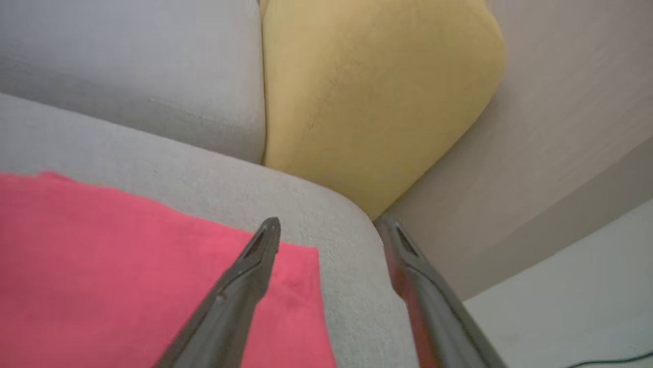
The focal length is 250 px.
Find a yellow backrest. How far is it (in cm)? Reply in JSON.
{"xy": [367, 91], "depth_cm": 36.8}
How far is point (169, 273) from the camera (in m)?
0.135
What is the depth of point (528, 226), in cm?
39.8
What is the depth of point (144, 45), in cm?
40.2
